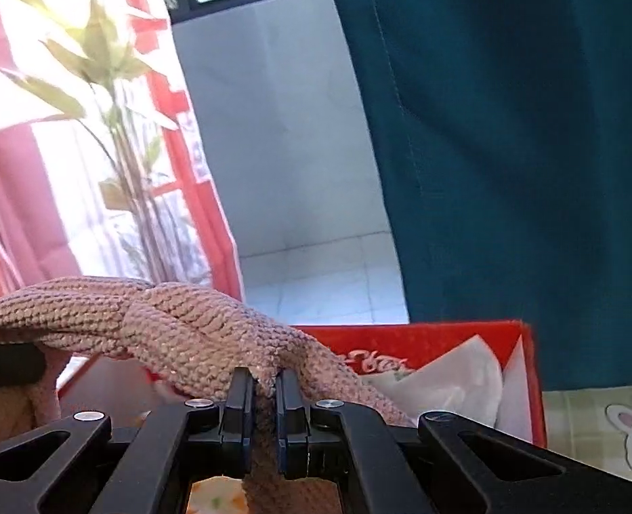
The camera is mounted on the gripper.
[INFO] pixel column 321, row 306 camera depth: 64.8 inches.
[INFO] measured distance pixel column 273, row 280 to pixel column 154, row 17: 46.6 inches.
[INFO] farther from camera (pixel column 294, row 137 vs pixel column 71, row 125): Pixel column 294, row 137.
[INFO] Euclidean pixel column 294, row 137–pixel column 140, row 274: 47.7 inches.
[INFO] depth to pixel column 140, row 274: 33.0 inches.
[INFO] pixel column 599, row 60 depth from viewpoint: 10.3 inches.
